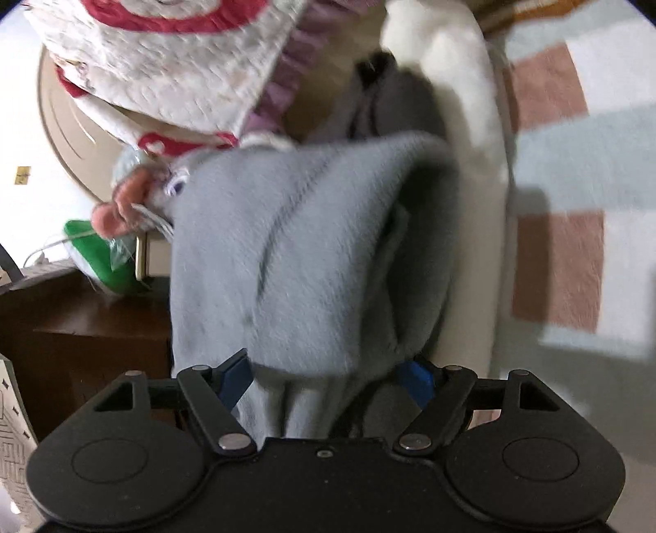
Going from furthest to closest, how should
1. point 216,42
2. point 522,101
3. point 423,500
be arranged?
point 216,42 → point 522,101 → point 423,500

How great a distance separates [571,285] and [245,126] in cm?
47.2

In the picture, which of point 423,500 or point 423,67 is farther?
point 423,67

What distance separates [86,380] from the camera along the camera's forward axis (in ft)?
1.312

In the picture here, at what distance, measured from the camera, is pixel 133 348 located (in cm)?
44.0

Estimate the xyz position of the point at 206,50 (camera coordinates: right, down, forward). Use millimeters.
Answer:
(-155, -313, 292)

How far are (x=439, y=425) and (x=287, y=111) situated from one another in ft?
1.658

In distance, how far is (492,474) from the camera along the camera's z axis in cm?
4.3

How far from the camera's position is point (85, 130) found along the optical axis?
723 mm

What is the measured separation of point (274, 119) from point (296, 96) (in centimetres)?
5.2

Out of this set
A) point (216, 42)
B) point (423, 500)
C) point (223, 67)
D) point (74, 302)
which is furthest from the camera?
point (74, 302)

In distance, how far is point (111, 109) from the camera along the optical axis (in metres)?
0.420

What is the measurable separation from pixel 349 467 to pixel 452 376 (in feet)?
0.168

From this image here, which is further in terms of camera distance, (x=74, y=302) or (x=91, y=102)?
(x=74, y=302)

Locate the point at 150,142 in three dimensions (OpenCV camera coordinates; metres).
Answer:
(-0.365, -0.306, 0.518)

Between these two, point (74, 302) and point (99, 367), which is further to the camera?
point (74, 302)

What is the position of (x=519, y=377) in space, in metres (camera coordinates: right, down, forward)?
(0.063, 0.029, 0.080)

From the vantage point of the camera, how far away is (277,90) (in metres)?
0.387

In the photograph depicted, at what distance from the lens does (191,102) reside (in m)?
0.390

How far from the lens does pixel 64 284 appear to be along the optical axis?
25.01 inches

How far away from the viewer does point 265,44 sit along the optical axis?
287 millimetres

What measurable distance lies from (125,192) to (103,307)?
263 mm

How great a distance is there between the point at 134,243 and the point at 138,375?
0.672 m
